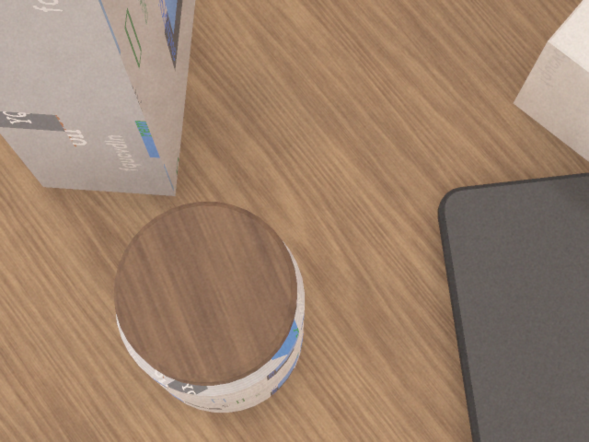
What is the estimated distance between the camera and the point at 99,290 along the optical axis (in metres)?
0.43

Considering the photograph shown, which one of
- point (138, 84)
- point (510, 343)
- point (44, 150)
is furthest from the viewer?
point (510, 343)

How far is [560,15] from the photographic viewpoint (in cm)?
45.8

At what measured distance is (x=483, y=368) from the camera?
0.41 meters

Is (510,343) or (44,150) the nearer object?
(44,150)

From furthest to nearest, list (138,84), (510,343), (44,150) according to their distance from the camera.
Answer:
(510,343) → (44,150) → (138,84)

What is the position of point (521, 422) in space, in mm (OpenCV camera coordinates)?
(86, 76, 407)

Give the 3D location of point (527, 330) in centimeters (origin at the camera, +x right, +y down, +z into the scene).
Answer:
(9.0, 4.2, 41.6)

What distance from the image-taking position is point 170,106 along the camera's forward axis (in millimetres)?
405

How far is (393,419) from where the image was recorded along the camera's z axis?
16.35 inches

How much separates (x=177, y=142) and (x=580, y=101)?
15.7 centimetres

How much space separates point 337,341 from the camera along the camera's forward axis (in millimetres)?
423

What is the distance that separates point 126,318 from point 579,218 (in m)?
0.19

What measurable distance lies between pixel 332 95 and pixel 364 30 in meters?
0.03

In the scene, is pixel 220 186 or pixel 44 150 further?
pixel 220 186

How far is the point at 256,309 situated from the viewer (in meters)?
0.33

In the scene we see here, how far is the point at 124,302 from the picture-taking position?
33.0 centimetres

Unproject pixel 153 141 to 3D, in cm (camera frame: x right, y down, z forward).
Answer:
(-4.8, -2.7, 37.0)

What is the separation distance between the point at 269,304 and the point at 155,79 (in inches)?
3.55

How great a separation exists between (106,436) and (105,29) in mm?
188

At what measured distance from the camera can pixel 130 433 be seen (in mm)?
414

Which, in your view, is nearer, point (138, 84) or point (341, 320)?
point (138, 84)
